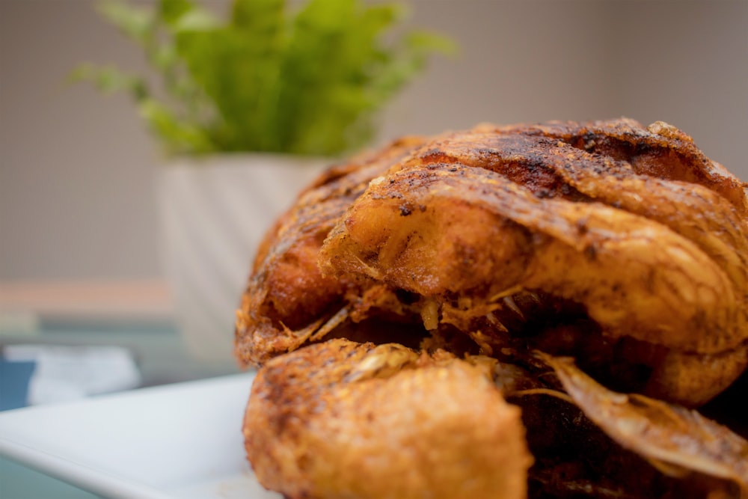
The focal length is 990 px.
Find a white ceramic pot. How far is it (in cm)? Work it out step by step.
Position in the image: (220, 235)
Edges: (185, 343), (248, 154)
Span in pixels = sqrt((248 - 185)**2 + (343 - 154)**2) = 199 px
Actual span ~ 9.5 cm
Distance from the camera = focal length * actual span / span in pixels = 990 * 9.5 / 199 = 47.3 cm
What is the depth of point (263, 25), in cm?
46.1
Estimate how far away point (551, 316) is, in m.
0.265
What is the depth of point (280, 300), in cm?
28.9
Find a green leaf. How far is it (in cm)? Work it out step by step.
Position in the image: (109, 80)
Edges: (72, 71), (146, 90)
Span in pixels = sqrt((146 - 72)**2 + (90 - 71)**2) = 76 px
Actual span ~ 3.7 cm
Distance from the camera = focal length * actual span / span in pixels = 990 * 3.7 / 76 = 48.2 cm
